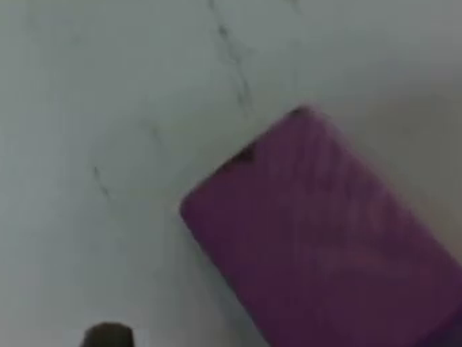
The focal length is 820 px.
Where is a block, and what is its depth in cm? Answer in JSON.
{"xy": [339, 270], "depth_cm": 12.7}
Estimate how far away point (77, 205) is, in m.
0.14
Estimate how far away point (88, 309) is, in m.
0.15
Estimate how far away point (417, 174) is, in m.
0.15
